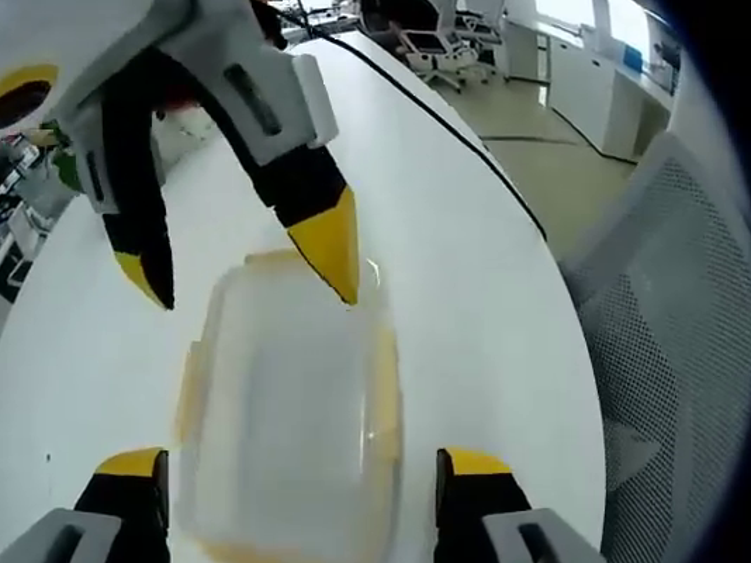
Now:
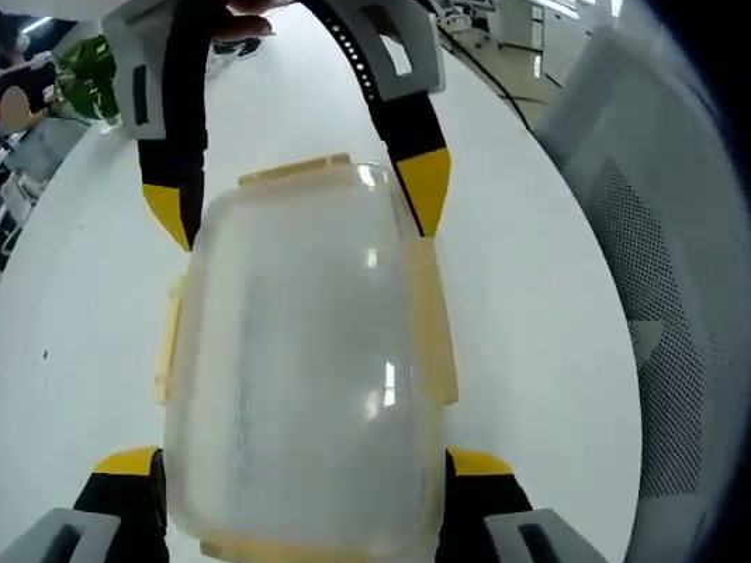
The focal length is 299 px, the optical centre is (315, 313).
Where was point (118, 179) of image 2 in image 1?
[108, 271]
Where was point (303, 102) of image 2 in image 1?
hidden
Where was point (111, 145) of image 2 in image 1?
hidden
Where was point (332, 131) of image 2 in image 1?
hidden
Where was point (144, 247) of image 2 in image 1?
[133, 384]
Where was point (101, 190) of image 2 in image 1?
[92, 278]
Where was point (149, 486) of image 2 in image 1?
on the gripper
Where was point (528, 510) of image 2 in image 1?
on the gripper
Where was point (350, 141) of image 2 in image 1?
hidden
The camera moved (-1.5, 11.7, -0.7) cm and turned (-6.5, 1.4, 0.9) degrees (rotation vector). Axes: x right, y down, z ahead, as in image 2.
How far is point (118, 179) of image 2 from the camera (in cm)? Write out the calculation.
In image 1: (108, 271)
Lens distortion: too large to triangulate
Depth by eye ≈ 37.8 cm
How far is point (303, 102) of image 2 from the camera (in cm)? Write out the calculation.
In image 1: hidden, so can't triangulate
Depth by eye ≈ 30.6 cm
